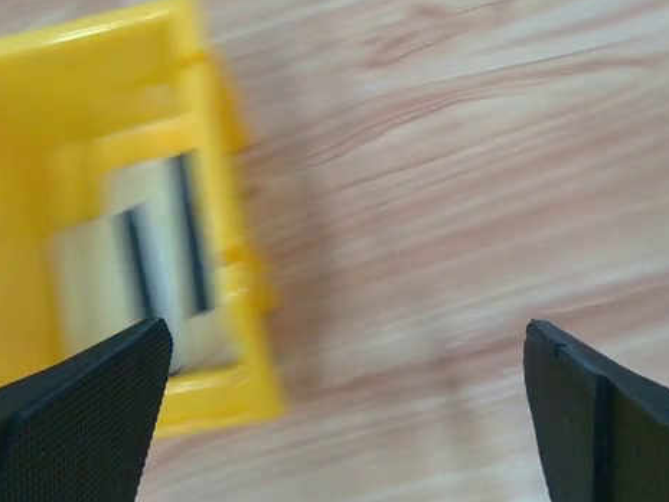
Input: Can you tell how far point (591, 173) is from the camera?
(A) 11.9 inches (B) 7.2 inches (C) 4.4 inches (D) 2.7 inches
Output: A
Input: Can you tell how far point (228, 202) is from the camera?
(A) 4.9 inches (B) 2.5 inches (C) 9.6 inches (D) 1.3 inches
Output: C
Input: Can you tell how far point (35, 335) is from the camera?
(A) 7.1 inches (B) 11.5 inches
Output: B
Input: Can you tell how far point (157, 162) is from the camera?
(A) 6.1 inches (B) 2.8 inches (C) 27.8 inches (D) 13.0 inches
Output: D
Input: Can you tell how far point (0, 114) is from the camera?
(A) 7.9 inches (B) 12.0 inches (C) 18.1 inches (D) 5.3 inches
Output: B
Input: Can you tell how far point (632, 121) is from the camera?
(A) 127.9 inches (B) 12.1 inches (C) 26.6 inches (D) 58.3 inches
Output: B
